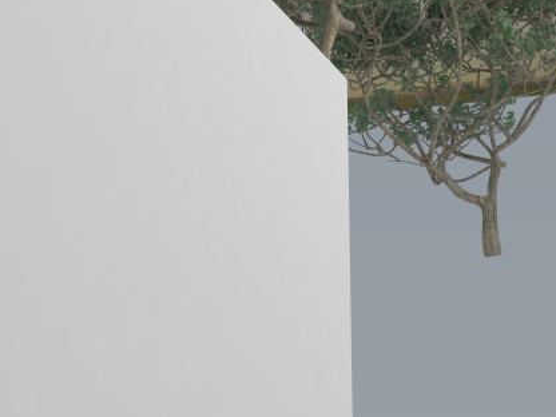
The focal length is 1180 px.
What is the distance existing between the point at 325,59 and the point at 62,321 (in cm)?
308

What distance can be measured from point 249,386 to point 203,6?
1273mm

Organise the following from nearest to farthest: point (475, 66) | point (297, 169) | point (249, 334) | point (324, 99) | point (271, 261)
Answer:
1. point (249, 334)
2. point (271, 261)
3. point (297, 169)
4. point (324, 99)
5. point (475, 66)

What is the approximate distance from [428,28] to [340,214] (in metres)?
9.21

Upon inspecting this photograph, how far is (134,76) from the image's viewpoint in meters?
3.05

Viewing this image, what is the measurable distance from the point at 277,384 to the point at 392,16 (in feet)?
34.5

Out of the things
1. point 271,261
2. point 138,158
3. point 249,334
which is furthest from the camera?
point 271,261

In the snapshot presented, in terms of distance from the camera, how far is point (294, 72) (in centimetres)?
481

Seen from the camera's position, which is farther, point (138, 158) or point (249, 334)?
point (249, 334)

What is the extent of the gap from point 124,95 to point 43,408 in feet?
2.93

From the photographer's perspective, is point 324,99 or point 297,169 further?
point 324,99

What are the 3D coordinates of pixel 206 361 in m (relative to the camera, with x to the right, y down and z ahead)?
(-0.22, 0.46, 3.53)

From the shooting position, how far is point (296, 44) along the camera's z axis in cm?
485

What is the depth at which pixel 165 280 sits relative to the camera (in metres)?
3.21

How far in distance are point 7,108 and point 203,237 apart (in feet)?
4.19

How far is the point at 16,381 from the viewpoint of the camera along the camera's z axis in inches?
91.8

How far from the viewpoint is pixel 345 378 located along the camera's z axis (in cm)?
560

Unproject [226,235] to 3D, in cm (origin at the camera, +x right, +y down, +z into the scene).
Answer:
(-17, 9, 379)

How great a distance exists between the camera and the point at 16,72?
2.40m

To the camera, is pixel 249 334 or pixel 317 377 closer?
pixel 249 334

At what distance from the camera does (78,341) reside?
2.63 m

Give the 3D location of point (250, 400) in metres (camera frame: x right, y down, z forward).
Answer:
(-0.09, 0.65, 3.98)

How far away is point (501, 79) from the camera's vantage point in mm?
14903
